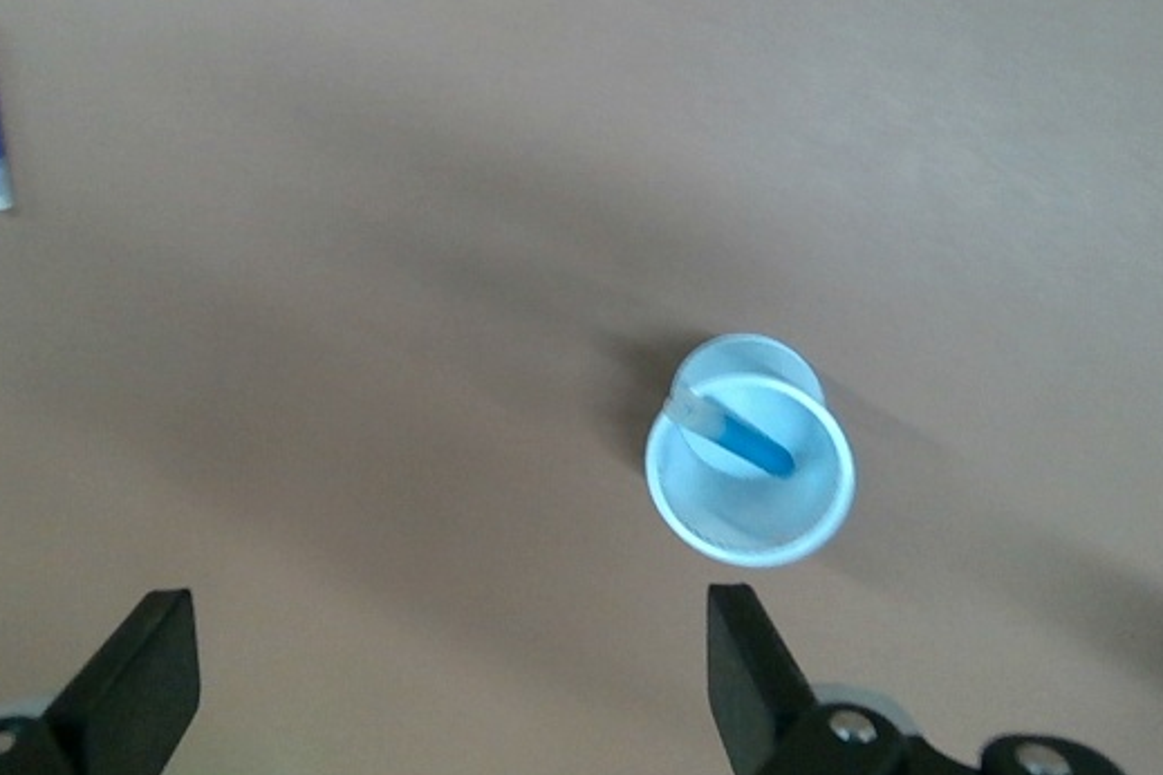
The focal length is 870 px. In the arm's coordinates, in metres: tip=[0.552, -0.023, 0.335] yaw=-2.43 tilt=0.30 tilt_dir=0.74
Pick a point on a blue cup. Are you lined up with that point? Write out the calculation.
Blue cup: at (745, 516)
Going straight down, the gripper lands at: (666, 315)
Error right in the image ≈ 0.047 m
Error up in the image ≈ -0.093 m
Image right, in the arm's axes = (cos(yaw), sin(yaw)) = (cos(-2.43), sin(-2.43)) = (-0.757, -0.653)
Image up, in the arm's axes = (-sin(yaw), cos(yaw)) = (0.653, -0.757)
Move = error right × image right + error up × image up = 0.047 × (-0.757, -0.653) + (-0.093) × (0.653, -0.757) = (-0.096, 0.040) m
Target = tip + move = (0.552, -0.023) + (-0.096, 0.040) = (0.456, 0.017) m
Distance to move = √((-0.096)² + 0.040²) = 0.104 m
Lined up (within 0.02 m)? 0.104 ≥ 0.02, so no
